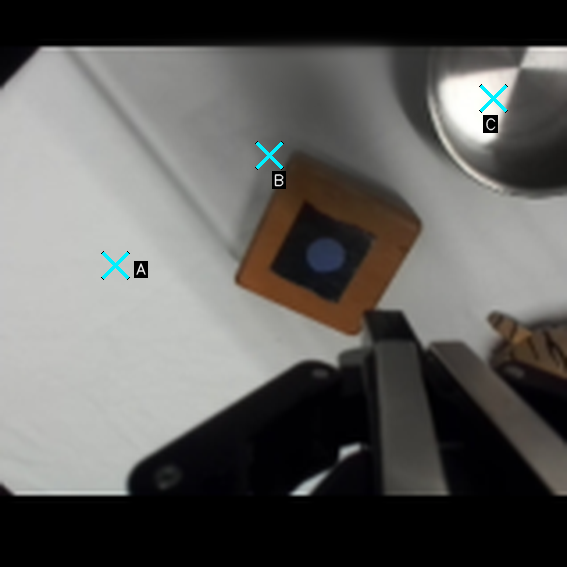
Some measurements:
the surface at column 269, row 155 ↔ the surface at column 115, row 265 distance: 13.8 centimetres
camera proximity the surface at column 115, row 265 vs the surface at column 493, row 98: the surface at column 493, row 98
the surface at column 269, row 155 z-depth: 28.0 centimetres
